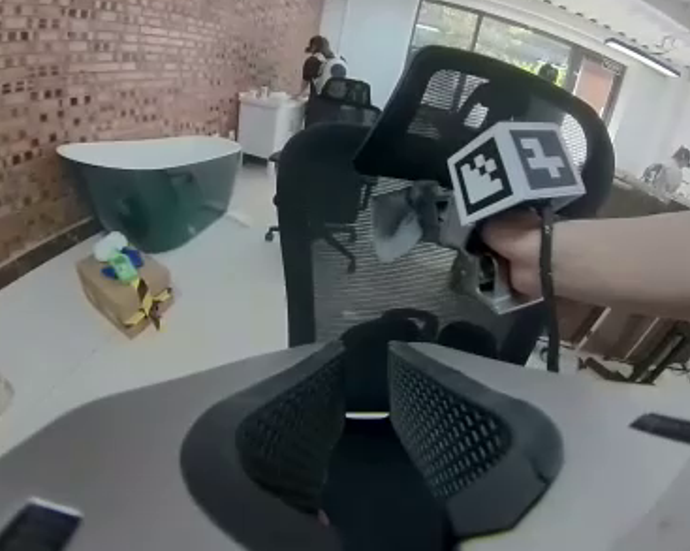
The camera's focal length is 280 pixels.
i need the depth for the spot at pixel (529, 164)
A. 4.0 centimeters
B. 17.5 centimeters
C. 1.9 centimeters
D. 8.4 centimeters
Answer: B. 17.5 centimeters
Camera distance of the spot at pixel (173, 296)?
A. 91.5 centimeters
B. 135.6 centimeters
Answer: B. 135.6 centimeters
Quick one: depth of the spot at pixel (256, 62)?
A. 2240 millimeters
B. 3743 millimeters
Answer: A. 2240 millimeters
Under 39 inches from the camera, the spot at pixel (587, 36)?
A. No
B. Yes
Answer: A. No
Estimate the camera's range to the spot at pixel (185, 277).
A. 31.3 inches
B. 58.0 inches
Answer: B. 58.0 inches
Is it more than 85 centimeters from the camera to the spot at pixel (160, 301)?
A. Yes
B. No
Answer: A. Yes
